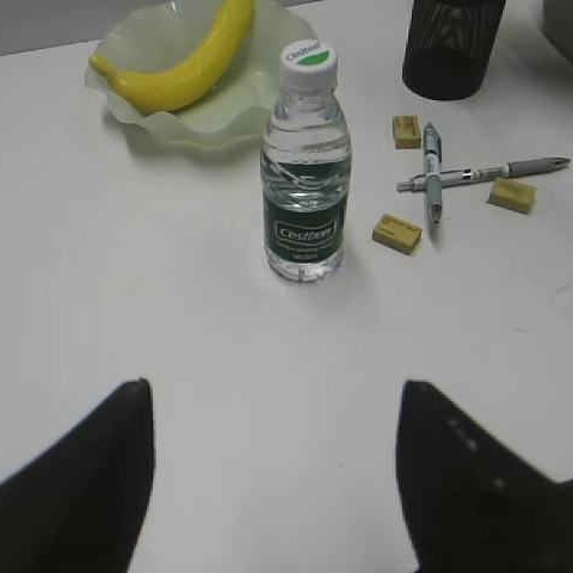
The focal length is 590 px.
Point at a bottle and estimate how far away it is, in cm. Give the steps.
Location: (306, 140)
Edges: (262, 161), (350, 161)
Apparent size = 350 − 262 = 88 px
True size ≈ 5.4 cm
Distance = focal length × true size ÷ apparent size = 590 × 5.4 ÷ 88 = 36.2 cm
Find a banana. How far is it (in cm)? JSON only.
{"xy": [168, 90], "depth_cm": 54.5}
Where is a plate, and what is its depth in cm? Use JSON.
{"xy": [160, 35], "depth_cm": 59.9}
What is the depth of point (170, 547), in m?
0.325
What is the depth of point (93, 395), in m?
0.385
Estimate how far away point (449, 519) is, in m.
0.091
